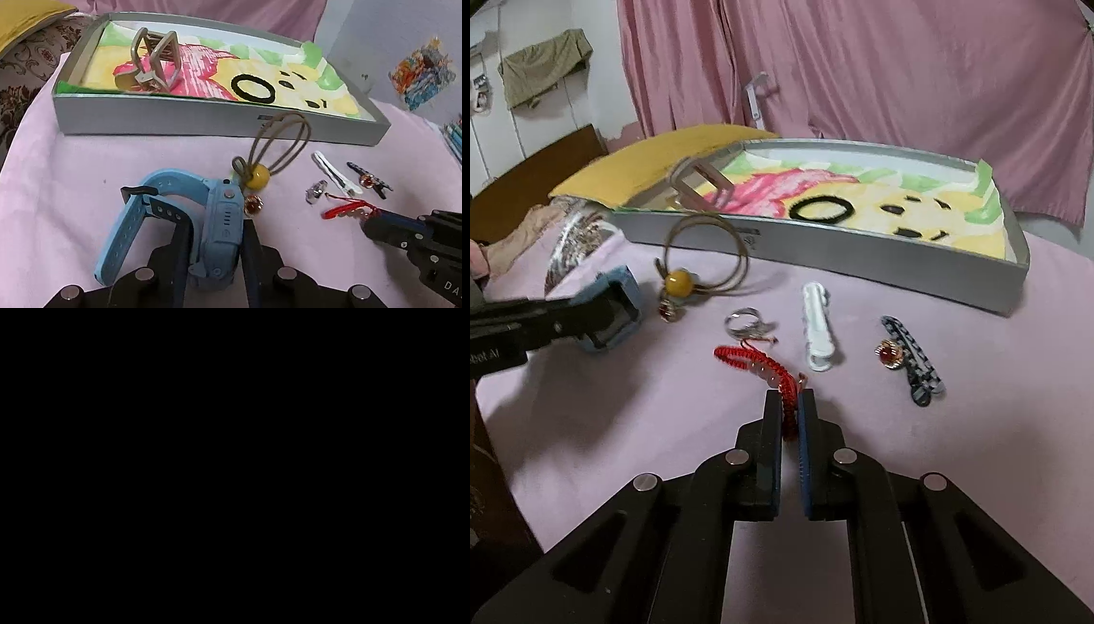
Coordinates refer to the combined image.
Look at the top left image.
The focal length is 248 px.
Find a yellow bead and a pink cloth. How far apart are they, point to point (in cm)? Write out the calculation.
Yellow bead: at (257, 176), depth ≈ 15.6 cm
Pink cloth: at (66, 166), depth ≈ 14.6 cm
Gap in the image plane ≈ 12.8 cm
Depth gap = 15.6 - 14.6 = 1.0 cm
Distance = √(gap in the image plane² + depth gap²) = √(12.8² + 1.0²) = 12.8 cm
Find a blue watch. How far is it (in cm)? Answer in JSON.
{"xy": [218, 222], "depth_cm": 10.6}
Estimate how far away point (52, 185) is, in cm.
13.4
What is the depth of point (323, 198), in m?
0.186
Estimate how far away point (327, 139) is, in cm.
23.3
